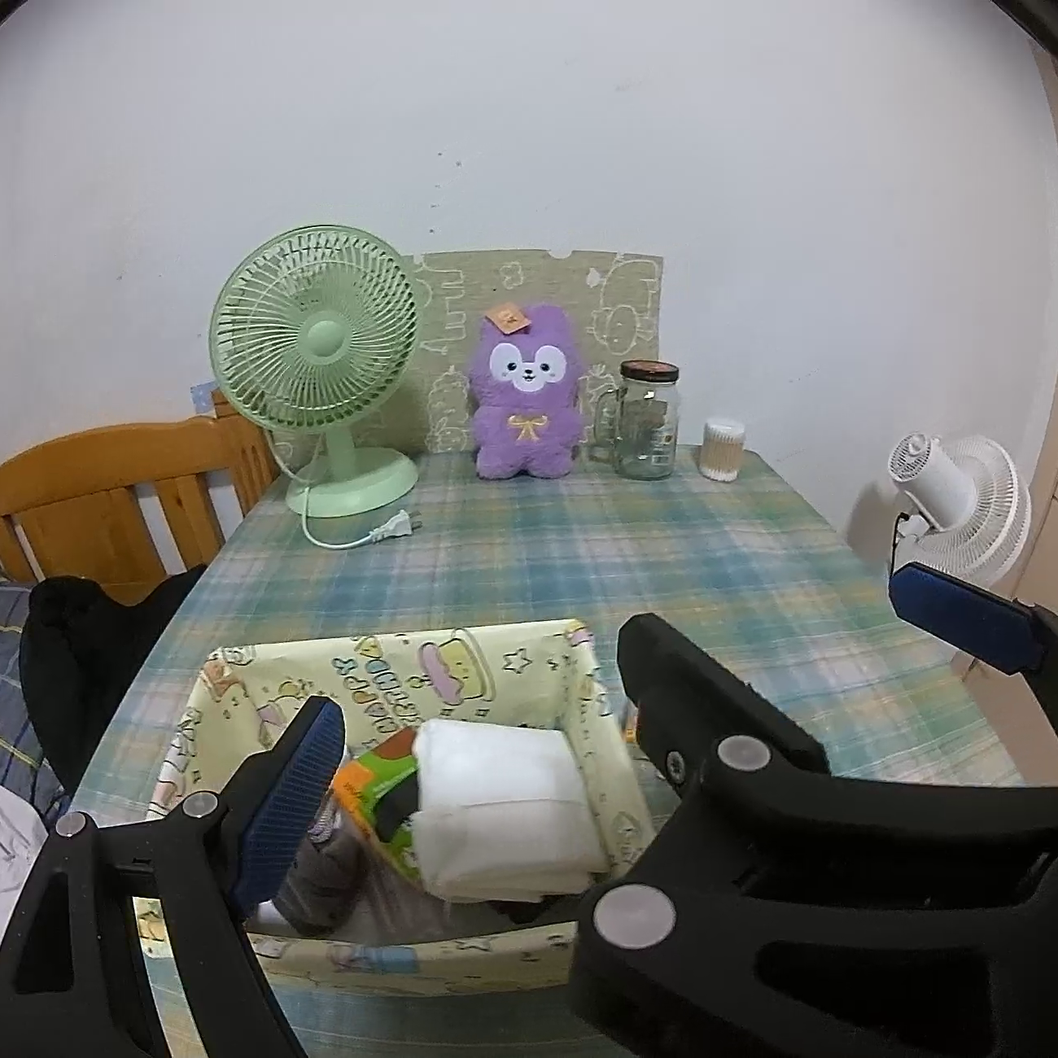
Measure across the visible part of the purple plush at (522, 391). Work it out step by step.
Actual span: about 12.7 cm
Endpoints: (473, 392), (576, 390)
Span in pixels = sqrt((576 - 473)^2 + (392 - 390)^2) = 103 px
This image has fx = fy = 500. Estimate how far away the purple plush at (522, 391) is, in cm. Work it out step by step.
Distance = focal length * actual span / span in pixels = 500 * 12.7 / 103 = 61.7 cm
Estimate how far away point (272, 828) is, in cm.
7.3
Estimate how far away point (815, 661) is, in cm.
33.8
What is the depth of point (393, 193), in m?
0.491
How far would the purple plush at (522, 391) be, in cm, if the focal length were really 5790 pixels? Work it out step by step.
Distance = focal length * actual span / span in pixels = 5790 * 12.7 / 103 = 713.9 cm
